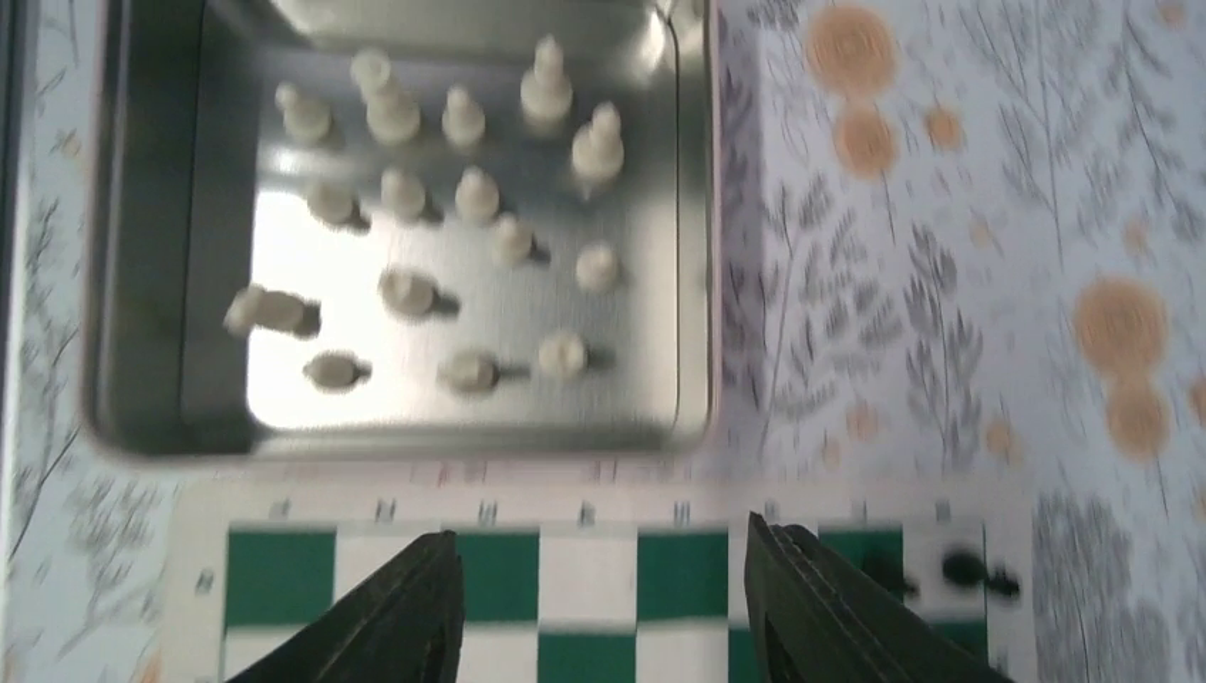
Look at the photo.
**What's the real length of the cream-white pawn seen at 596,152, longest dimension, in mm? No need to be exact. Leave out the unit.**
27

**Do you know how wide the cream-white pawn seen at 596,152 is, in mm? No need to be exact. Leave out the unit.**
18

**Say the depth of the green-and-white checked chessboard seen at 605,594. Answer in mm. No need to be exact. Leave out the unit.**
232

